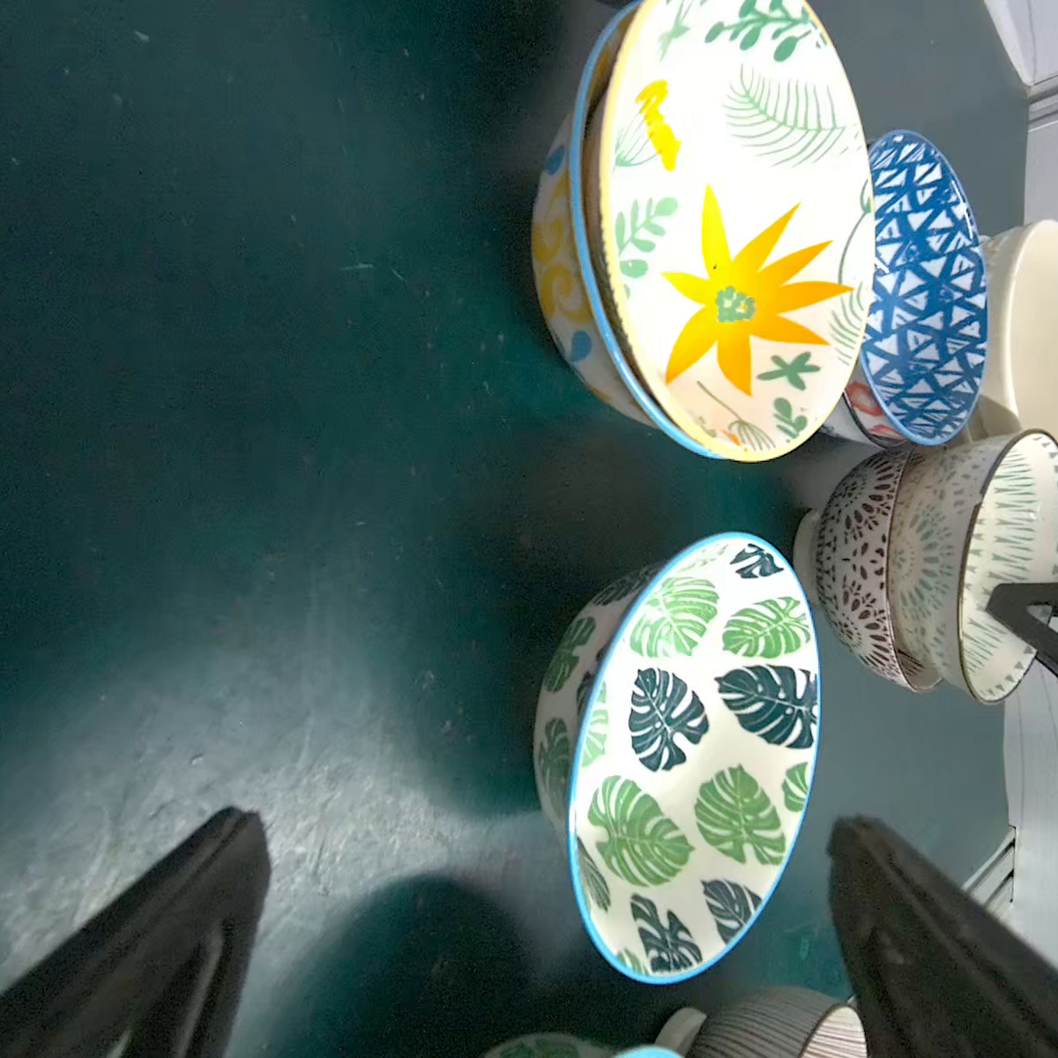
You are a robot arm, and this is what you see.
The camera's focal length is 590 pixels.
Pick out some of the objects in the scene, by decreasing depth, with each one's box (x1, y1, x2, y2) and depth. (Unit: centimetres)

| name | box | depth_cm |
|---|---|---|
| blue patterned bowl | [855, 131, 988, 445] | 27.2 |
| brown patterned bowl | [794, 447, 940, 693] | 26.4 |
| green leaf bowl | [533, 533, 820, 984] | 22.3 |

